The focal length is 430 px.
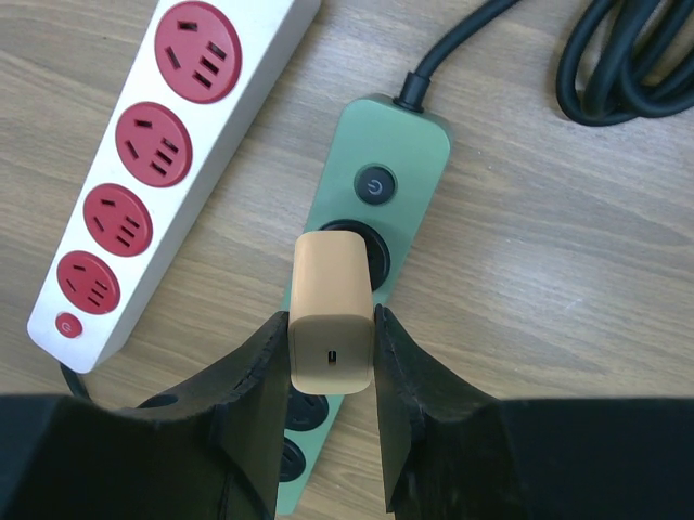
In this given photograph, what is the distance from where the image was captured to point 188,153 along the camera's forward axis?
18.3cm

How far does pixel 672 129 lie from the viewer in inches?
6.61

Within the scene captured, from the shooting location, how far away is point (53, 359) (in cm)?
29.7

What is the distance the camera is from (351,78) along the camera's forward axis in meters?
0.19

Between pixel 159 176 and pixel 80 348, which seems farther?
pixel 80 348

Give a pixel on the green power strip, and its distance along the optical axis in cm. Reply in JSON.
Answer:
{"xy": [407, 152], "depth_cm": 16.5}

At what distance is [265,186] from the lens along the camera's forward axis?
0.702ft

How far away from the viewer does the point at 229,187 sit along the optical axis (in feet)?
0.72

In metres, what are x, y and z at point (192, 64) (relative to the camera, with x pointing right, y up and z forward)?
(-0.062, 0.078, 0.167)

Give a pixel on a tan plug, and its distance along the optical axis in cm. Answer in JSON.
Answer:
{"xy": [333, 314], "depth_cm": 12.8}

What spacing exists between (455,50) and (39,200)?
0.792ft

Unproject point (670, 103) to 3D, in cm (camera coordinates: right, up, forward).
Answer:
(11.1, 5.5, 14.6)

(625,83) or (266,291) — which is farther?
(266,291)

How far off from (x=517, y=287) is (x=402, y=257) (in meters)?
0.07

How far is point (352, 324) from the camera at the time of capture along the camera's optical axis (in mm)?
130

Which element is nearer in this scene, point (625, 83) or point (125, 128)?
point (625, 83)

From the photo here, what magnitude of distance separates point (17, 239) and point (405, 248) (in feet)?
0.80

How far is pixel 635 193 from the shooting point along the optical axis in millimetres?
179

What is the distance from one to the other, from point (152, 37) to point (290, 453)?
0.18 metres
